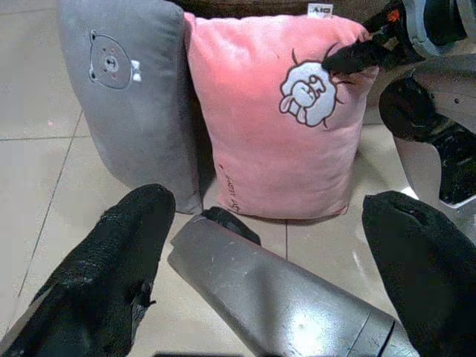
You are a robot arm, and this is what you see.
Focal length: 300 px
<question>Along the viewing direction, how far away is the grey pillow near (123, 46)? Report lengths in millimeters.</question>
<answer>410 mm.</answer>
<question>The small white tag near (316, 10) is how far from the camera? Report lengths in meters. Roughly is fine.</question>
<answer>0.38 m.</answer>
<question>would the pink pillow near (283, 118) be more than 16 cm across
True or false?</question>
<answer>True.</answer>
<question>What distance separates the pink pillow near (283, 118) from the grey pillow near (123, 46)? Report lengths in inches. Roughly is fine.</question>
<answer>10 in.</answer>
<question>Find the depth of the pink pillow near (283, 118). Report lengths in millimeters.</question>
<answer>417 mm.</answer>
